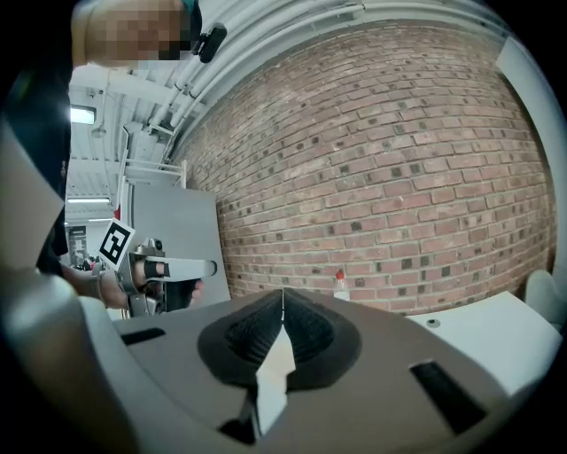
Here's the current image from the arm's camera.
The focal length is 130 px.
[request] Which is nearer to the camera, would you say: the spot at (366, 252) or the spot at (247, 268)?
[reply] The spot at (366, 252)
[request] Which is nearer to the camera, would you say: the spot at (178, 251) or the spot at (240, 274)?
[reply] The spot at (178, 251)
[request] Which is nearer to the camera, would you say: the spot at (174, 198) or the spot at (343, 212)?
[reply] The spot at (343, 212)
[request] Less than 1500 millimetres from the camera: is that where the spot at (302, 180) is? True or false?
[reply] True
